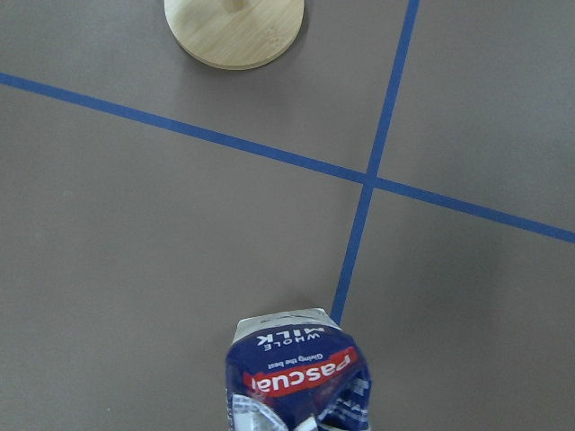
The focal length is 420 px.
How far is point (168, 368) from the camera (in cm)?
34.3
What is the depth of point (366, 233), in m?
0.37
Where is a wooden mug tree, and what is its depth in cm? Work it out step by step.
Position in the image: (232, 35)
Edge pixels: (173, 35), (296, 35)
Apparent span = 296 − 173 = 123 px
Actual span ≈ 10.9 cm
Distance from the camera = focal length × actual span / apparent span = 420 × 10.9 / 123 = 37.2 cm
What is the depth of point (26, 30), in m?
0.37
